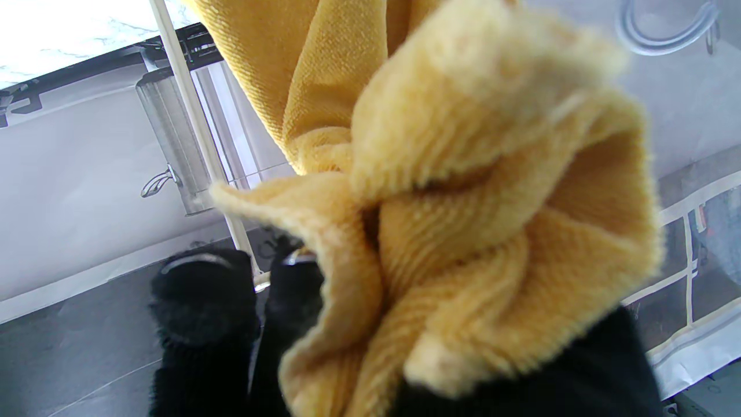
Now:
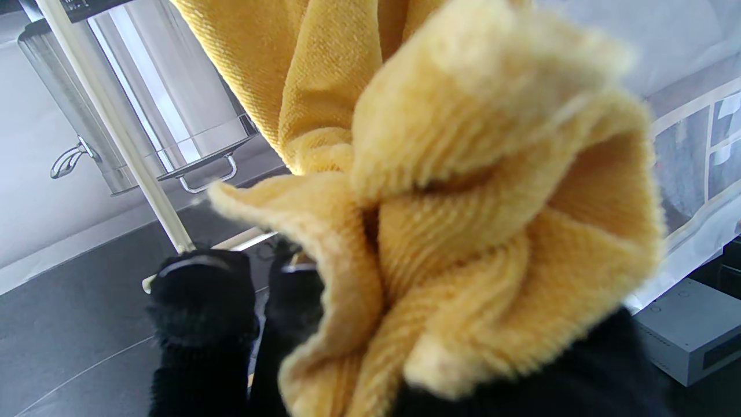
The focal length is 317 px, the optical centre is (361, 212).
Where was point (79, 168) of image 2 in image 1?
[164, 190]
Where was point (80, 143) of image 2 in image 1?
[168, 170]
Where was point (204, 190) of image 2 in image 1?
hidden
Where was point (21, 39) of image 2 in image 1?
[138, 85]
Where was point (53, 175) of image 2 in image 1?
[143, 194]
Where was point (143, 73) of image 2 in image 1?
[227, 116]
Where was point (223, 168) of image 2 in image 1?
hidden
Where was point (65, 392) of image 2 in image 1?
[117, 387]
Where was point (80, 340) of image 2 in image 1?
[138, 340]
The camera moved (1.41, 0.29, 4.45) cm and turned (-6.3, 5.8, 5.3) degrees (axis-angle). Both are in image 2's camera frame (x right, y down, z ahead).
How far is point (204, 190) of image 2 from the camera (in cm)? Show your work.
Match in image 1: hidden, so can't triangulate
Estimated depth ≈ 49.3 cm
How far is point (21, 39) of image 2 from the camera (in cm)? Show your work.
Match in image 1: (138, 85)
Lens distortion: too large to triangulate
Estimated depth ≈ 40.2 cm
